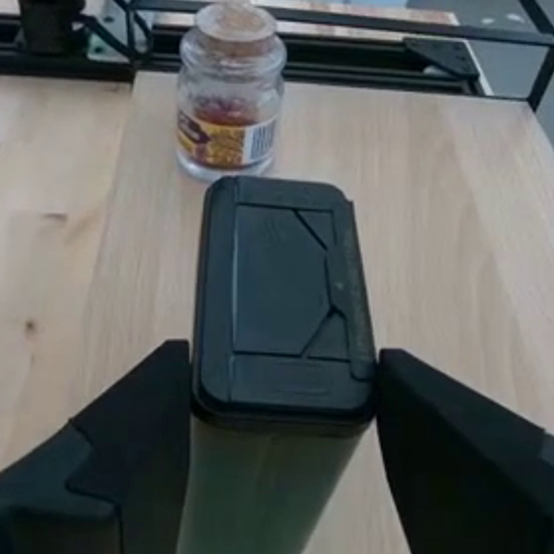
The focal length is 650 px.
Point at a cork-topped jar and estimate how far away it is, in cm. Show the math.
Pixel: (230, 48)
Endpoints: (177, 88), (281, 95)
Span in pixels = √((281 - 177)² + (95 - 88)²) = 104 px
Physical span ≈ 3.9 cm
Depth = focal length · physical span / span in pixels = 650 · 3.9 / 104 = 24.4 cm
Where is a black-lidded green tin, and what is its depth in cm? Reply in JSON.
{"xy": [283, 335], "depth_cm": 11.1}
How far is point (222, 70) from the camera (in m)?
0.23
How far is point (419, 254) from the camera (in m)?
0.25
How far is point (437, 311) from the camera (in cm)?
22.7
